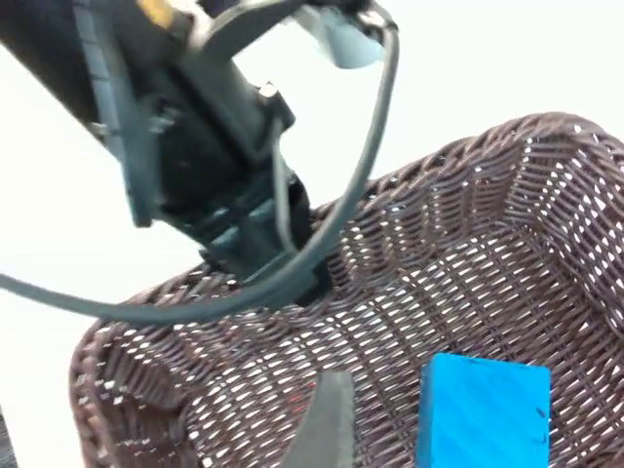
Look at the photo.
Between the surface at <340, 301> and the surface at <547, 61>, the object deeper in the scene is the surface at <547, 61>.
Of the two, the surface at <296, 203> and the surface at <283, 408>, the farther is the surface at <283, 408>.
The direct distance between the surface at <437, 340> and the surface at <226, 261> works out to 19.1 centimeters.
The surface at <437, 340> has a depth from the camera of 39.0 centimeters.
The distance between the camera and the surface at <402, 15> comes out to 51.8 centimeters.
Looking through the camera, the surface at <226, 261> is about 25.0 centimeters away.
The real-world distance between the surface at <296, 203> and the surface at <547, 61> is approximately 31.6 centimeters.
